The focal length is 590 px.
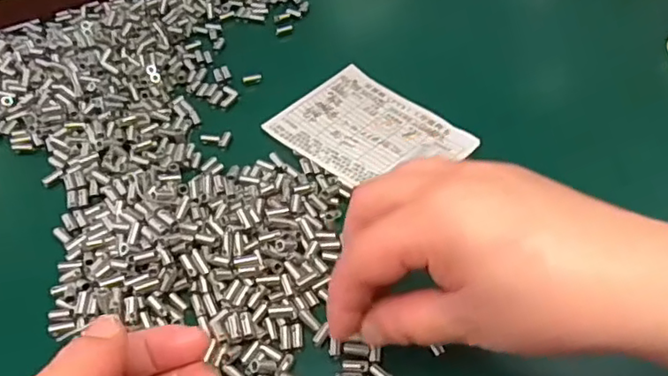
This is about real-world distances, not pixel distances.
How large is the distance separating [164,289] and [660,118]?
352mm

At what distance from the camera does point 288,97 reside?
40.5 cm

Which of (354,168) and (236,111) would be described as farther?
(236,111)

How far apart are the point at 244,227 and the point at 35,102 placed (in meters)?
0.176

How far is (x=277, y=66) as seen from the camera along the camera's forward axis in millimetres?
425

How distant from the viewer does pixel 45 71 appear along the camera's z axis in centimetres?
39.2

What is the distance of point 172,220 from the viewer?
31.1cm

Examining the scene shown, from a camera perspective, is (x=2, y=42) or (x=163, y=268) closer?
(x=163, y=268)

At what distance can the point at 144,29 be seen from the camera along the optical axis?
42.6 cm

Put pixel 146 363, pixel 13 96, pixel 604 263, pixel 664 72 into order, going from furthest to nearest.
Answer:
pixel 664 72, pixel 13 96, pixel 146 363, pixel 604 263

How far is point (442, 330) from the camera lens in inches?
8.91

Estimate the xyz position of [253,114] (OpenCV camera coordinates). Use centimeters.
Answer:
(-5.3, -4.8, 38.9)

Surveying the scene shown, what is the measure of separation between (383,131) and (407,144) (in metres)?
0.019

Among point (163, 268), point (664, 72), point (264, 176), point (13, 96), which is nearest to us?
point (163, 268)

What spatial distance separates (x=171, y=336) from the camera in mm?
222

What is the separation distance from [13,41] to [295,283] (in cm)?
28.2

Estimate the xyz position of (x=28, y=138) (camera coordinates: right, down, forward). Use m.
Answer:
(-0.189, -0.031, 0.368)

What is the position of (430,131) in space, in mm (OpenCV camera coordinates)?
(62, -37, 383)

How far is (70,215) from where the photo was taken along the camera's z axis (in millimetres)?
332

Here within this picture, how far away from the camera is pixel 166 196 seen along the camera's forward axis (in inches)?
13.04

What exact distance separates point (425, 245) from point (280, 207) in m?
0.134

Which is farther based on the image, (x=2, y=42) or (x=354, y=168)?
(x=2, y=42)

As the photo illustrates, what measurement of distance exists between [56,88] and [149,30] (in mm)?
81
